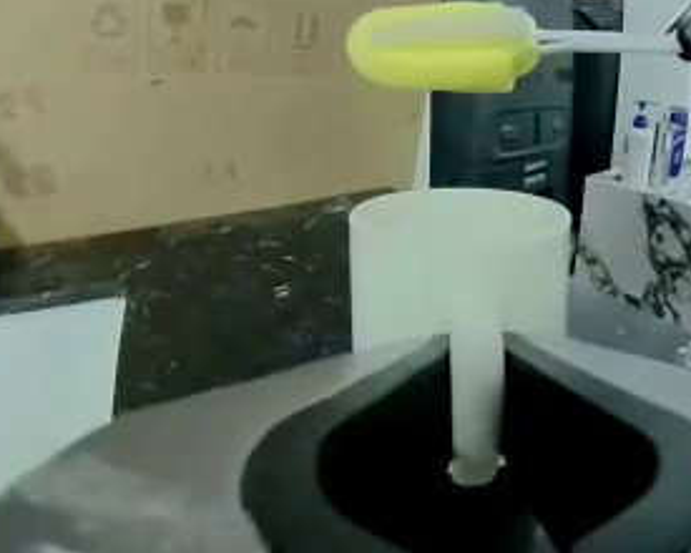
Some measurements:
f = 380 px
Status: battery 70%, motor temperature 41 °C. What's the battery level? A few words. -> Battery is at 70%.
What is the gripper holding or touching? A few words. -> Perhaps a white cup's handle.
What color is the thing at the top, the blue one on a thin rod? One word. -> Yellow, not blue.
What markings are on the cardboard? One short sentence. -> It has a row of faint printed handling symbols, including a recycling sign.
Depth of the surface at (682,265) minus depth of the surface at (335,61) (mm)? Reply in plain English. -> About 137 mm further away.
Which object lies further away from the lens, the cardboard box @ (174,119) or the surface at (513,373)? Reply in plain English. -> The cardboard box @ (174,119) is the more distant one.
